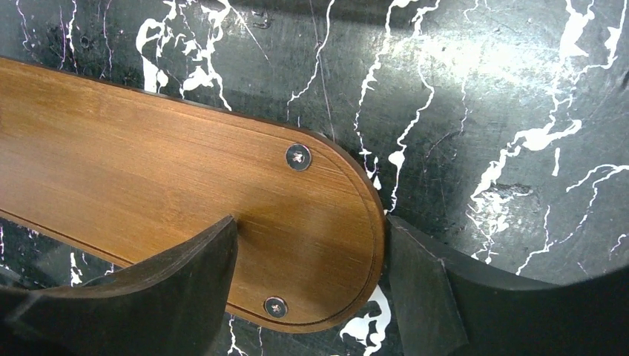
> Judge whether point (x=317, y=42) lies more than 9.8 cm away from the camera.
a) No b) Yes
b
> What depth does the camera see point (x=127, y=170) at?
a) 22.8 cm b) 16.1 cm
b
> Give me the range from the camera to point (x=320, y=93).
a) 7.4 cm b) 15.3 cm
b
